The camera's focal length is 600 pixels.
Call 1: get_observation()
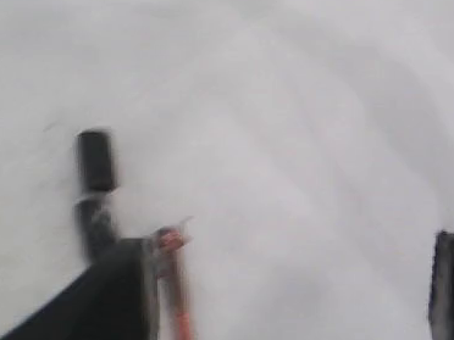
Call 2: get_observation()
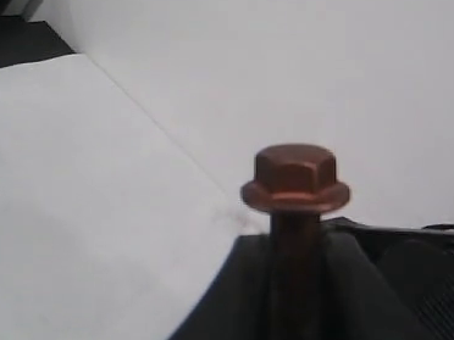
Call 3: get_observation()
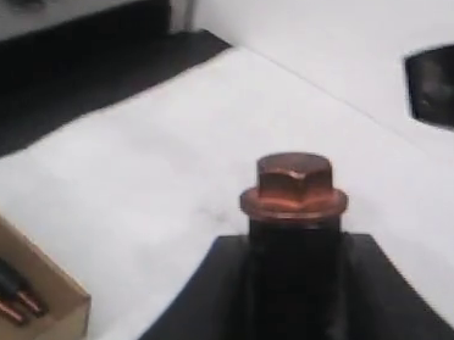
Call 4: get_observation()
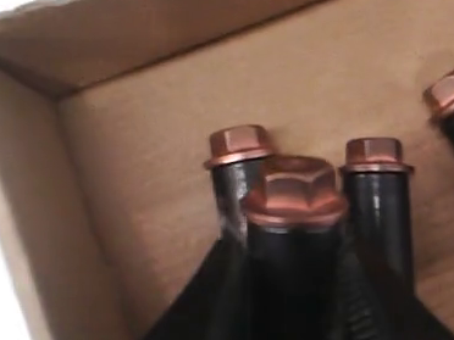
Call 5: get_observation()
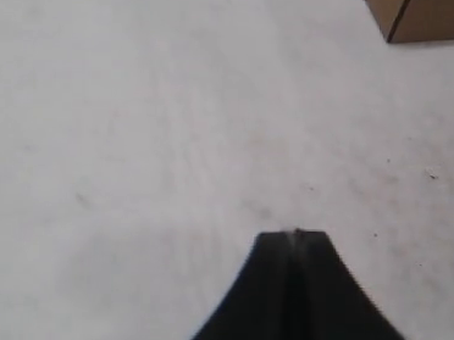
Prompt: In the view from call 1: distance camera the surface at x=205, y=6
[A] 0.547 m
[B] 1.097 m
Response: [A]

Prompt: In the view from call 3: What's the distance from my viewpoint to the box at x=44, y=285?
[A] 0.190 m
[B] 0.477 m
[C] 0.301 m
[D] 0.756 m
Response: [B]

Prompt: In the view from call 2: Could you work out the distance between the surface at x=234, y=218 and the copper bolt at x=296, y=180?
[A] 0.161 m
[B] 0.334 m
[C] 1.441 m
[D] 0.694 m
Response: [D]

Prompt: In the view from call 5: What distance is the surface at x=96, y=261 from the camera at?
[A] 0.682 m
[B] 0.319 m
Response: [B]

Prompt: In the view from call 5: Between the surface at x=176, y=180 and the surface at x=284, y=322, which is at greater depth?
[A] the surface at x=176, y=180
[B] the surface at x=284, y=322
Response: [A]

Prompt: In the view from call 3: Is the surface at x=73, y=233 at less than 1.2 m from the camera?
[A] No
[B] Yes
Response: [B]

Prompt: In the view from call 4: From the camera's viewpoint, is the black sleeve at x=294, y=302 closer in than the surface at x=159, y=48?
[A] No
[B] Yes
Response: [B]

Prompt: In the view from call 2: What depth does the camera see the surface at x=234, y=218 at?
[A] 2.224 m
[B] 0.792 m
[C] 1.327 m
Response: [B]

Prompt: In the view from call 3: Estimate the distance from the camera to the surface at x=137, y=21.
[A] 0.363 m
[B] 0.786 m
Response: [B]

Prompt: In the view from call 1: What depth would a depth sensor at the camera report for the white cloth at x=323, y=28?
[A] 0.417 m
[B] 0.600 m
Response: [B]

